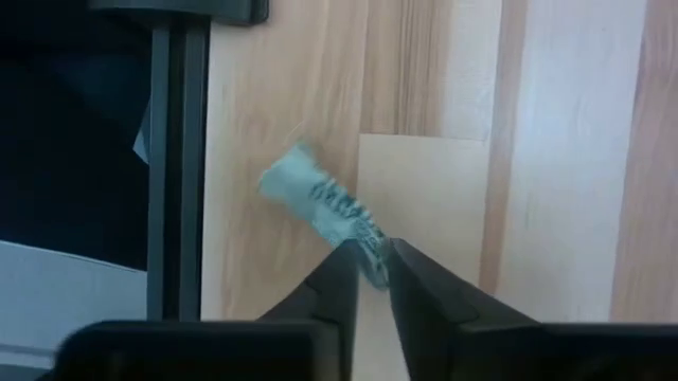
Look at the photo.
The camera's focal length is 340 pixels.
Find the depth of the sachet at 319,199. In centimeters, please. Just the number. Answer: 11.4
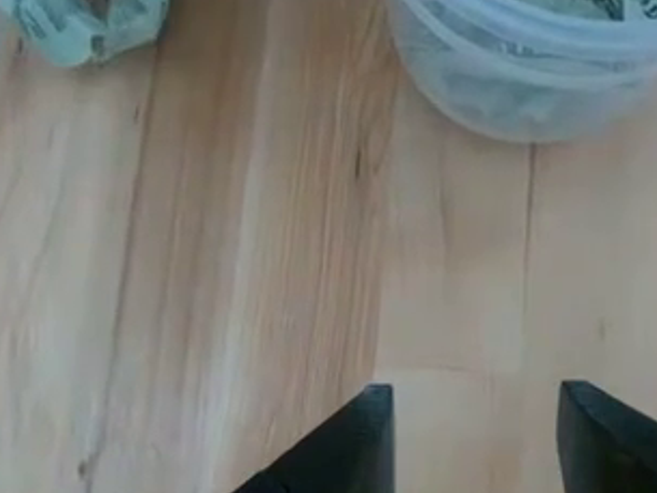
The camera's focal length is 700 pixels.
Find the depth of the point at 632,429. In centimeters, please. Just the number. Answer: 8.1
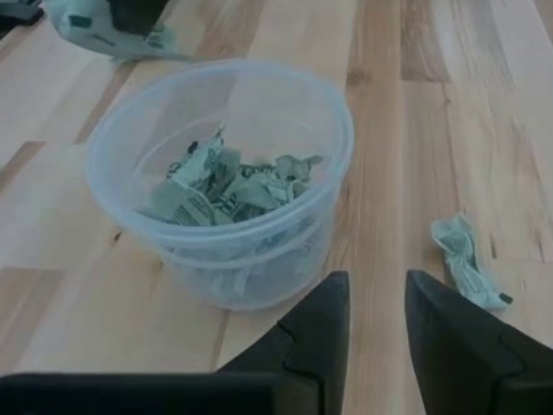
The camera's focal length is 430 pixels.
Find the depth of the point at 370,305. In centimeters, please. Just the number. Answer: 21.5
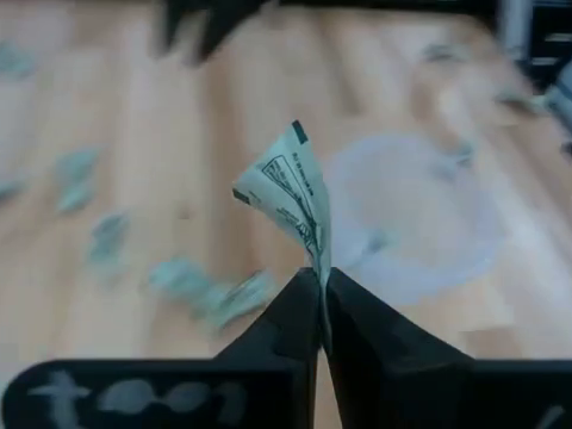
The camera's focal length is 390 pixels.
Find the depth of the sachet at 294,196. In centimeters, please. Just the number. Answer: 10.6
